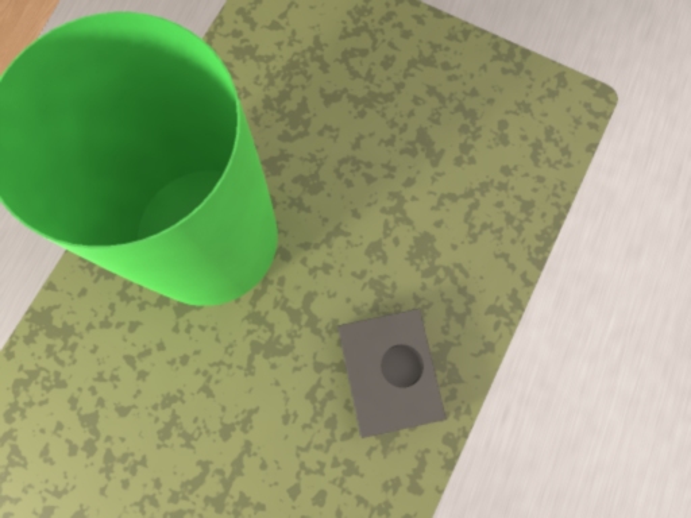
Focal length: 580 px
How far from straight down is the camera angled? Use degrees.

13°.

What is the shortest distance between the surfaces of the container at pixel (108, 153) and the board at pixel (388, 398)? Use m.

0.063 meters.

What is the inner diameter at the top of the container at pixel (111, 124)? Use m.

0.105 meters.

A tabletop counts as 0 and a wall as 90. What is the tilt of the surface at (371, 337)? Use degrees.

0°.

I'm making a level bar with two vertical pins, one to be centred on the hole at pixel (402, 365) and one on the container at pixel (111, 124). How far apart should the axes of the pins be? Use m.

0.163 meters.

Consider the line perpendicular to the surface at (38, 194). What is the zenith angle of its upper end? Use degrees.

90°.

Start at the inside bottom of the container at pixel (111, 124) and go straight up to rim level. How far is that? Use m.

0.173 meters.

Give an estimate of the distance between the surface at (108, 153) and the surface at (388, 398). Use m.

0.228 meters.

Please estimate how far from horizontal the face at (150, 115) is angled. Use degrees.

89°.

